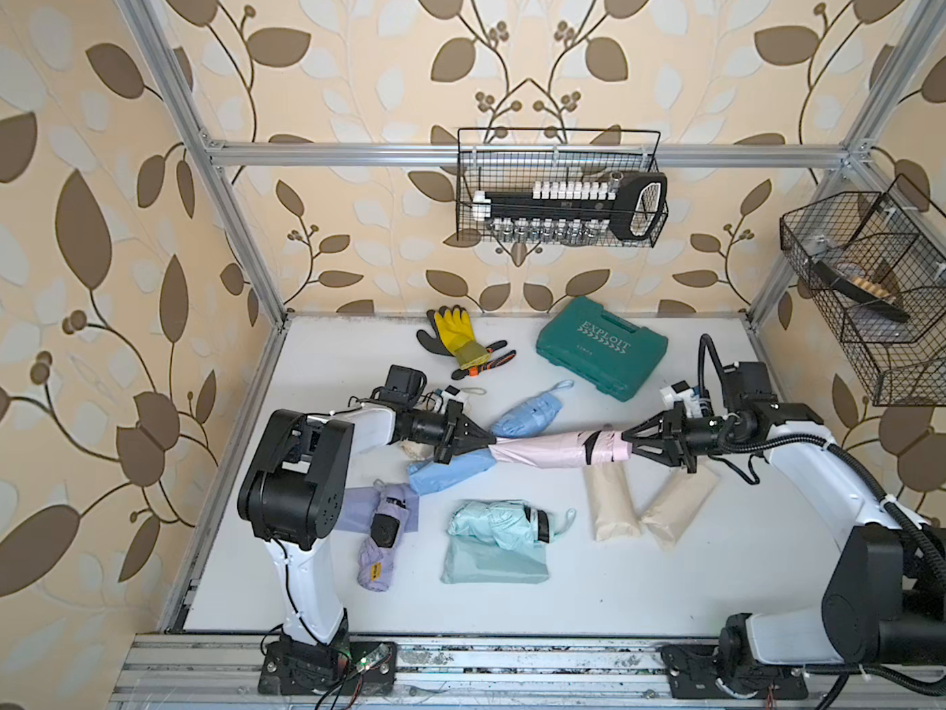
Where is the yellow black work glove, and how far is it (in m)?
(451, 333), 1.159 m
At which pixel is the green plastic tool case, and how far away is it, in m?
(580, 337), 1.125 m
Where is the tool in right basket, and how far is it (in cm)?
(859, 290), 75.2 cm
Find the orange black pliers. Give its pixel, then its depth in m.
(459, 373), 1.106 m
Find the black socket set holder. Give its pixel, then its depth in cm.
(629, 205), 85.3 cm
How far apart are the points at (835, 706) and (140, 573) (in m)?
1.046
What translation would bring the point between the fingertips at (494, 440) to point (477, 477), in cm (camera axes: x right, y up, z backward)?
-3.2, -7.8, -5.9
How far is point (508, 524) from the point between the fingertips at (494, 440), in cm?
14.4
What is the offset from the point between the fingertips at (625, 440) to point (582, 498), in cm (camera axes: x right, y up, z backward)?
-4.9, -12.3, -11.2
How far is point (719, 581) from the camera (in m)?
0.890
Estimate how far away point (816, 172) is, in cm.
97.8
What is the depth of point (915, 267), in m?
0.767
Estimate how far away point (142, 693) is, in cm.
73.7
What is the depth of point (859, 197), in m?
0.941
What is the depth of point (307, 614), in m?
0.608
